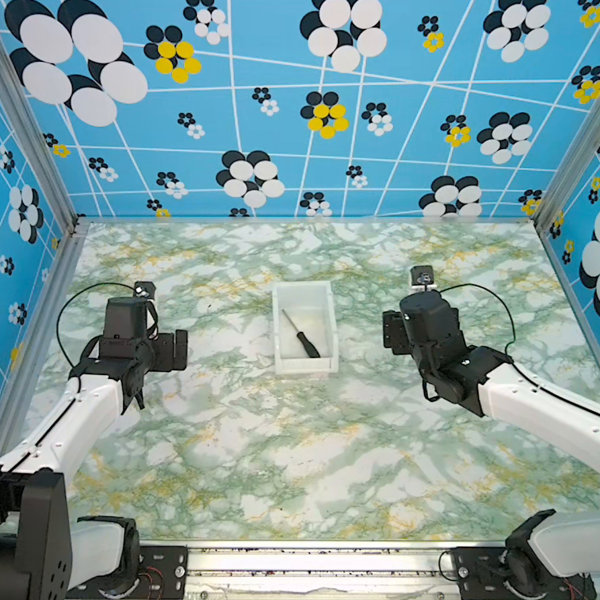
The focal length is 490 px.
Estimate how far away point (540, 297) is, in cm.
107.3
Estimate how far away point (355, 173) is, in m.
1.175
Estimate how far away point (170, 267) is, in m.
1.137
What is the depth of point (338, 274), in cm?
111.6
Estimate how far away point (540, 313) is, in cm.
105.0
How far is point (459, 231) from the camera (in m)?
1.204
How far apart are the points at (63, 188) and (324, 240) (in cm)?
64.0
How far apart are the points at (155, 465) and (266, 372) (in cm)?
25.9
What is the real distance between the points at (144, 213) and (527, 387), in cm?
96.0
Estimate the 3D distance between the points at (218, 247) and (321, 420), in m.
0.477
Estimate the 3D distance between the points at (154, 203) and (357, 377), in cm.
65.2
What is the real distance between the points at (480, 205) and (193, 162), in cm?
71.3
